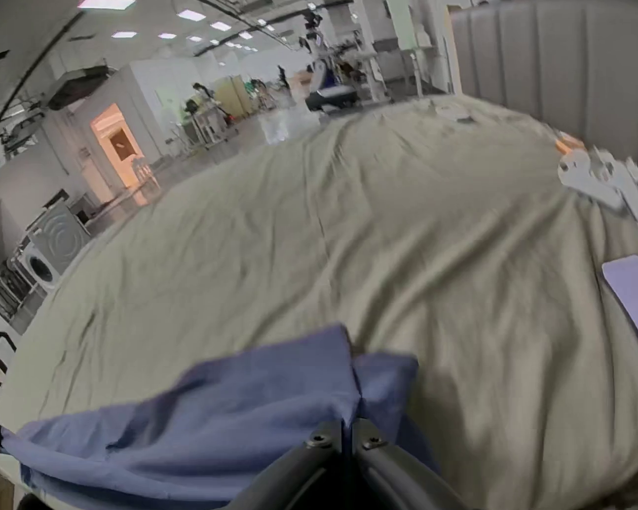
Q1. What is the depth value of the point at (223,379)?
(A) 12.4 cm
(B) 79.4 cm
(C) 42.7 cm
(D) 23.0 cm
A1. D

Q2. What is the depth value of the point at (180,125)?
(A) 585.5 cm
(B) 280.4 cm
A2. A

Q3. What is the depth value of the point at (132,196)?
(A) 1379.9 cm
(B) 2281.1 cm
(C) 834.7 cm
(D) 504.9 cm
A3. D

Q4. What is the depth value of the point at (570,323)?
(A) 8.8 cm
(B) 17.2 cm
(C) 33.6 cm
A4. B

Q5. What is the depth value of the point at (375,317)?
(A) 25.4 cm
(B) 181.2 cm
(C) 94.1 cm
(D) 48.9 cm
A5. A

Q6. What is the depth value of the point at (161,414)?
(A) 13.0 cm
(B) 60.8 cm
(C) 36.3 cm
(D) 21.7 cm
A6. D

